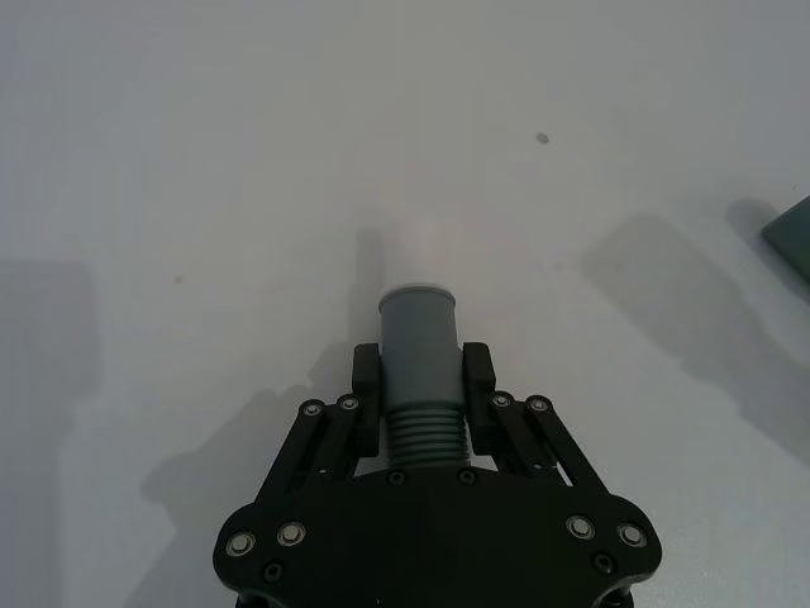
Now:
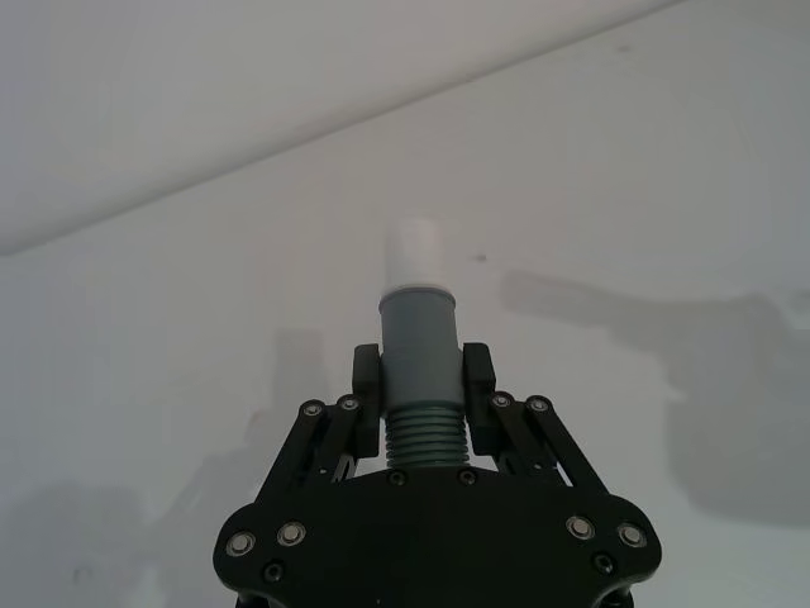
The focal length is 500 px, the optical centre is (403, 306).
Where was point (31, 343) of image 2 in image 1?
out of view
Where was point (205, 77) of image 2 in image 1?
out of view
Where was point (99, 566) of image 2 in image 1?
out of view
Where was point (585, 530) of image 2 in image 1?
on the gripper
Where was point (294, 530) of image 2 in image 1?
on the gripper
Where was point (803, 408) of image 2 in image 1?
out of view
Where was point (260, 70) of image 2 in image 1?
out of view
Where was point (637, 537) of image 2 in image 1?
on the gripper
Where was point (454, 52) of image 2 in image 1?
out of view
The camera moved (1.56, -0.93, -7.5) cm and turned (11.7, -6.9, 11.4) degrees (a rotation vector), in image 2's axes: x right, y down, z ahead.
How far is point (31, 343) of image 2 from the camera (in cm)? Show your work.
In image 1: out of view, so can't triangulate
Estimated depth ≈ 23.0 cm
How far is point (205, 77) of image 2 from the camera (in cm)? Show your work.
In image 1: out of view, so can't triangulate
Estimated depth ≈ 27.3 cm
